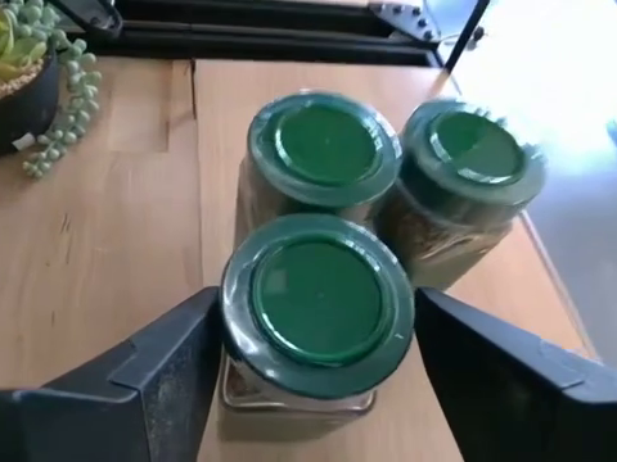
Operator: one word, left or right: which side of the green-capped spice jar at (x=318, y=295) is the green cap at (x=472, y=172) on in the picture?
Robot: right
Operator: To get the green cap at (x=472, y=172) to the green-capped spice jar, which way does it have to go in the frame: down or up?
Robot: down
